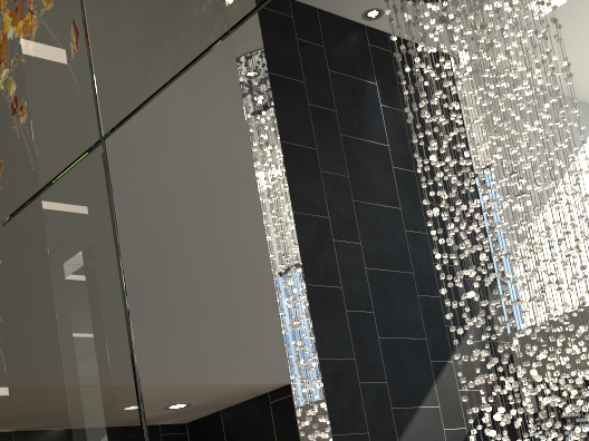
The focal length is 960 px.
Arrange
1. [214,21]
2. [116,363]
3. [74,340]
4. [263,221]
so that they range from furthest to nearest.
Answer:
[263,221], [74,340], [116,363], [214,21]

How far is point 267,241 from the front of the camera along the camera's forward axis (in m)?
6.90

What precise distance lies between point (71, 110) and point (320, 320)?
18.4ft

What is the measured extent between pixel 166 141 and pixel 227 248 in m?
0.80

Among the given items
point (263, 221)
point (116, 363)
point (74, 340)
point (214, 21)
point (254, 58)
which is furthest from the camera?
point (254, 58)

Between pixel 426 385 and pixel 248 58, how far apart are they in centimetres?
282

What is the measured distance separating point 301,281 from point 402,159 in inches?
71.2

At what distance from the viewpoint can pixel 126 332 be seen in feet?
4.19

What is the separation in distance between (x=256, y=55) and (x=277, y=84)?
257 mm

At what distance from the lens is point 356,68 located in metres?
8.29

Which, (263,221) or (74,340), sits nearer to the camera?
(74,340)

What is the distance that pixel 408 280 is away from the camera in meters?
7.76

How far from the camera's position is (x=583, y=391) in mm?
6236

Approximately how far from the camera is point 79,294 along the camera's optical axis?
4.52 feet

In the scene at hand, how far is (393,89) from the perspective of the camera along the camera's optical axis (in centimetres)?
853

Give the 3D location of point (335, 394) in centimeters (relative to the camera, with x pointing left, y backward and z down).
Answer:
(-29, -678, 124)

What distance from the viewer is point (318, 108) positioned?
7.79 metres

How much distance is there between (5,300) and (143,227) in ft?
15.5

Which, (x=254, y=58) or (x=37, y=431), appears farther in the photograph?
(x=254, y=58)

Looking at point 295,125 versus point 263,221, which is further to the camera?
point 295,125

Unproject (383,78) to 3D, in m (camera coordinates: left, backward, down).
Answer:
(-0.76, -8.49, -1.18)

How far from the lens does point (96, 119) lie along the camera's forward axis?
1378 mm

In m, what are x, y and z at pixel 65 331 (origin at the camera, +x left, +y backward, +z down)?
(0.33, -1.40, 0.16)
